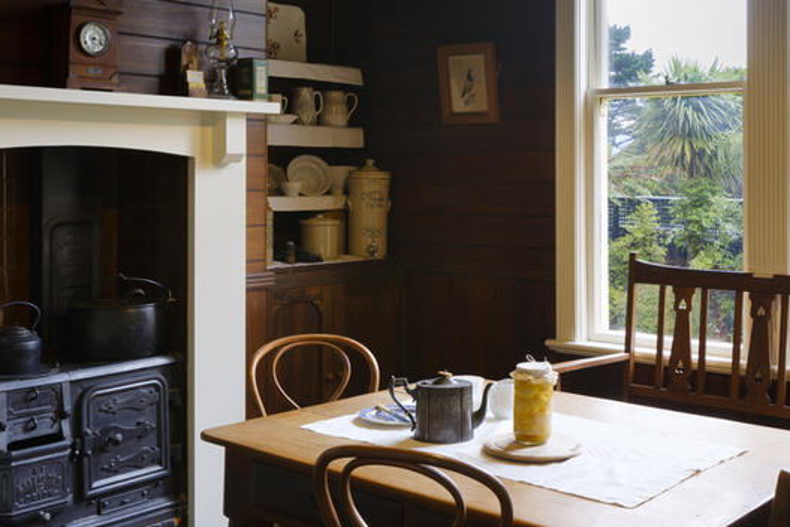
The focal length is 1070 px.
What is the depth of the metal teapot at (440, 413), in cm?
214.6
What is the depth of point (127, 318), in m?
3.365
